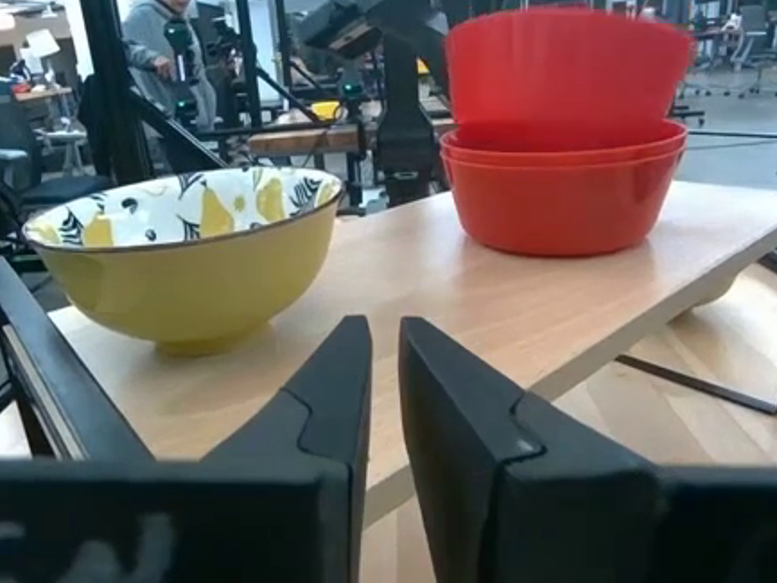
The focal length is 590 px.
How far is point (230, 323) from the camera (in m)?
0.197
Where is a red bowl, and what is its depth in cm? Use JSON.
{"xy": [550, 65], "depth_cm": 25.7}
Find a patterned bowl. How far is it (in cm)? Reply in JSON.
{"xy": [182, 253], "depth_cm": 17.0}
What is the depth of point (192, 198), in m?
0.269
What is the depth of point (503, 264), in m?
0.279
